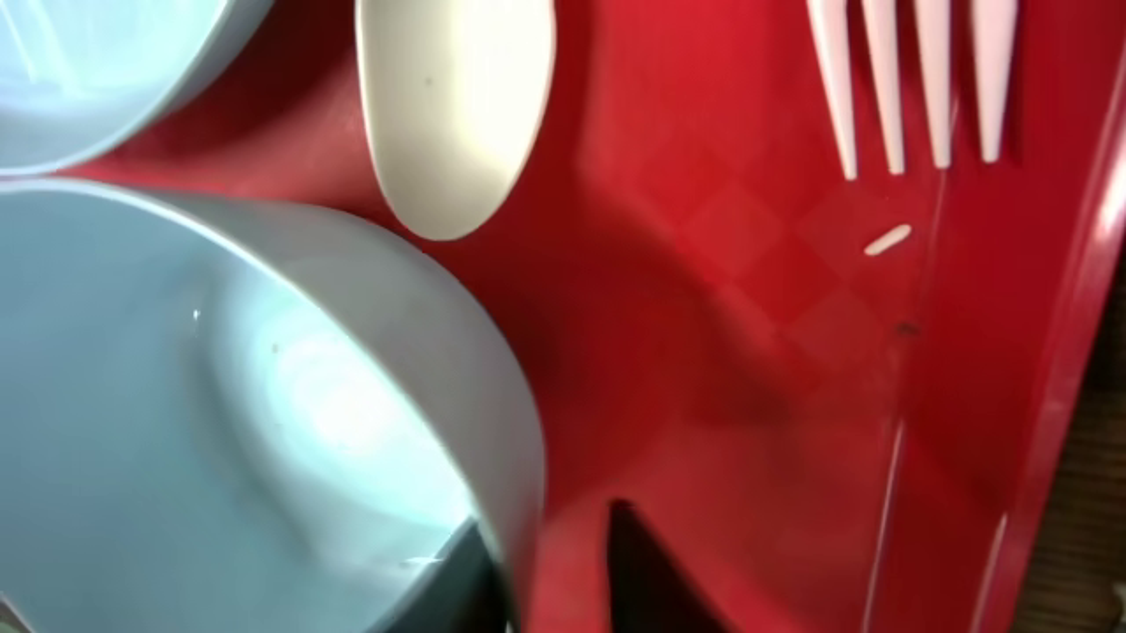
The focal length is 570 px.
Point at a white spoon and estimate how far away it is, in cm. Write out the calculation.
Position in the image: (454, 53)
Opposite edges: (366, 119), (541, 119)
Span in pixels = 541 - 366 = 175 px
Actual span ~ 2.9 cm
Depth = focal length * actual span / span in pixels = 570 * 2.9 / 175 = 9.4 cm
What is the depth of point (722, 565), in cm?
11.9
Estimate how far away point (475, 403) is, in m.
0.087
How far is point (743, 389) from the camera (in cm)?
10.3
